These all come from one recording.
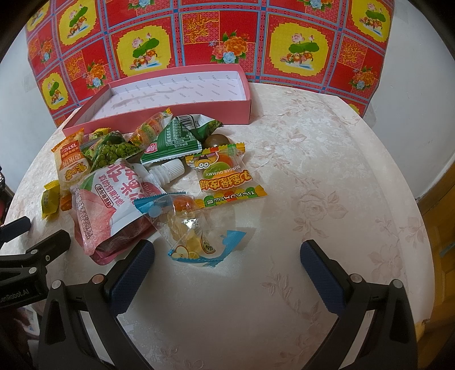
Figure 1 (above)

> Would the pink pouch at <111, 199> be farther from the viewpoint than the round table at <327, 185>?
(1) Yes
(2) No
(2) No
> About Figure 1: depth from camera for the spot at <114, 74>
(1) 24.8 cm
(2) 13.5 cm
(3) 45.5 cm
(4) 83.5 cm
(1) 24.8 cm
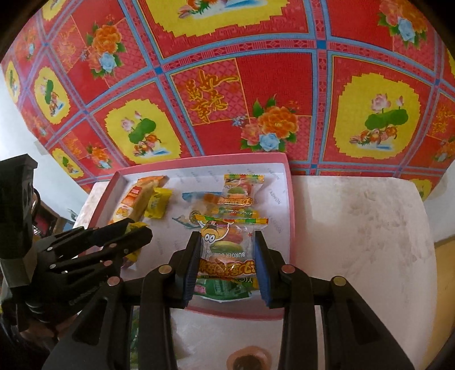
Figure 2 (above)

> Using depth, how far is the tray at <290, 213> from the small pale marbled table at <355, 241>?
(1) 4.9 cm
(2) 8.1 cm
(2) 8.1 cm
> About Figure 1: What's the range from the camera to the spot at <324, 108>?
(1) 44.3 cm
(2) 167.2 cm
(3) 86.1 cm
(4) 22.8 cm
(4) 22.8 cm
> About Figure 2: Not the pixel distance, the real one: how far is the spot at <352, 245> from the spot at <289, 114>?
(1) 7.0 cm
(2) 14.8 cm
(2) 14.8 cm
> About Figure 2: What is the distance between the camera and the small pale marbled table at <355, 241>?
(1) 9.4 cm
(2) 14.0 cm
(2) 14.0 cm
